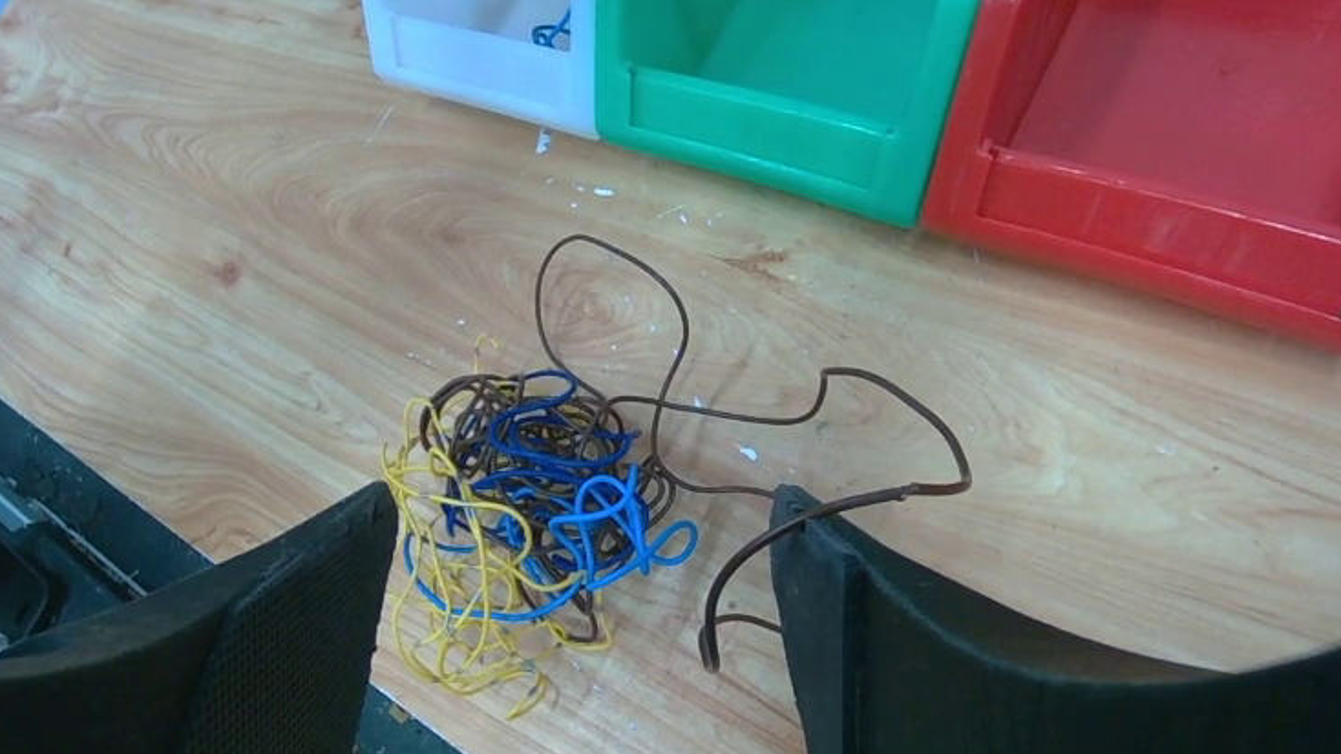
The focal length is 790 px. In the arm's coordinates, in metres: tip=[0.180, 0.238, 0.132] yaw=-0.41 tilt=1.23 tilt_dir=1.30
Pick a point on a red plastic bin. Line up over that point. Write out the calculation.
Red plastic bin: at (1168, 143)
Going straight down, the gripper lands at: (729, 581)
Gap right in the image ≈ 0.148 m
Gap up in the image ≈ 0.130 m
Image right, in the arm's axes = (cos(yaw), sin(yaw)) = (cos(-0.41), sin(-0.41)) = (0.917, -0.399)
Image up, in the arm's axes = (-sin(yaw), cos(yaw)) = (0.399, 0.917)
Move = gap right × image right + gap up × image up = 0.148 × (0.917, -0.399) + 0.130 × (0.399, 0.917) = (0.188, 0.060) m
Goal = tip + move = (0.180, 0.238) + (0.188, 0.060) = (0.368, 0.298) m
Distance to move = √(0.188² + 0.060²) = 0.197 m
Lined up before moving (within 0.02 m)? 0.197 ≥ 0.02, so no
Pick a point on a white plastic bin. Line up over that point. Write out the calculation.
White plastic bin: at (459, 48)
Going straight down, the gripper lands at: (729, 581)
Gap right in the image ≈ -0.089 m
Gap up in the image ≈ 0.207 m
Image right, in the arm's axes = (cos(yaw), sin(yaw)) = (cos(-0.41), sin(-0.41)) = (0.917, -0.399)
Image up, in the arm's axes = (-sin(yaw), cos(yaw)) = (0.399, 0.917)
Move = gap right × image right + gap up × image up = -0.089 × (0.917, -0.399) + 0.207 × (0.399, 0.917) = (0.001, 0.225) m
Goal = tip + move = (0.180, 0.238) + (0.001, 0.225) = (0.181, 0.463) m
Distance to move = √(0.001² + 0.225²) = 0.225 m
Lined up before moving (within 0.02 m)? 0.225 ≥ 0.02, so no
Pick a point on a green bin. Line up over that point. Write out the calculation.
Green bin: at (775, 72)
Going straight down, the gripper lands at: (729, 581)
Gap right in the image ≈ 0.028 m
Gap up in the image ≈ 0.193 m
Image right, in the arm's axes = (cos(yaw), sin(yaw)) = (cos(-0.41), sin(-0.41)) = (0.917, -0.399)
Image up, in the arm's axes = (-sin(yaw), cos(yaw)) = (0.399, 0.917)
Move = gap right × image right + gap up × image up = 0.028 × (0.917, -0.399) + 0.193 × (0.399, 0.917) = (0.103, 0.166) m
Goal = tip + move = (0.180, 0.238) + (0.103, 0.166) = (0.283, 0.404) m
Distance to move = √(0.103² + 0.166²) = 0.195 m
Lined up before moving (within 0.02 m)? 0.195 ≥ 0.02, so no
